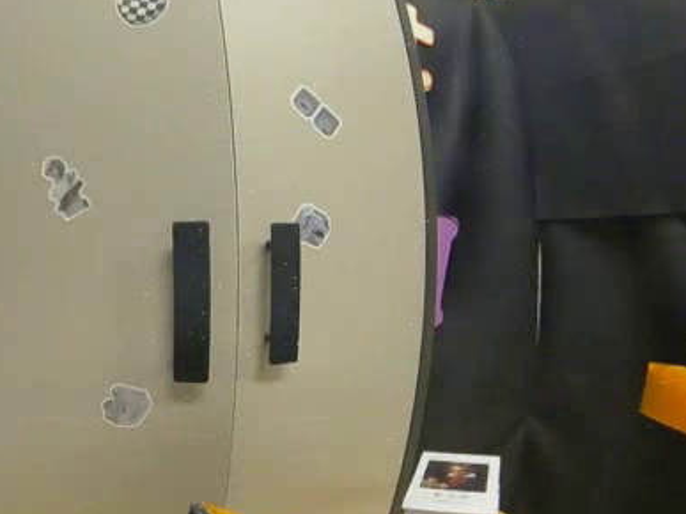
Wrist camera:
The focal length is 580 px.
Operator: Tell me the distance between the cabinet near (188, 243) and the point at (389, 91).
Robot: 29.5 cm
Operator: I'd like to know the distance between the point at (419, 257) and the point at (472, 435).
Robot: 88.7 cm
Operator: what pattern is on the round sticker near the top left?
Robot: a black and white checkered pattern
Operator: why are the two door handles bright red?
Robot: they aren't red, both handles are black.
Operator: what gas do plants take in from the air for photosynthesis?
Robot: carbon dioxide
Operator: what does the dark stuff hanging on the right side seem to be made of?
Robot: it looks like black fabric.
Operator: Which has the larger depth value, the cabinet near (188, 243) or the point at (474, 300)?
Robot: the point at (474, 300)
